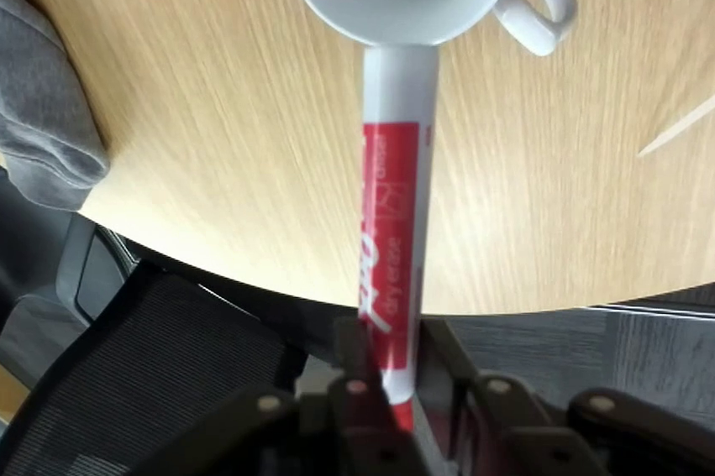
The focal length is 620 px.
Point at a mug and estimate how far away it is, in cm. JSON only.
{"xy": [386, 17], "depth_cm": 27.0}
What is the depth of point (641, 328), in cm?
154.2
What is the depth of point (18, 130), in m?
0.53
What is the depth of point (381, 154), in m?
0.14
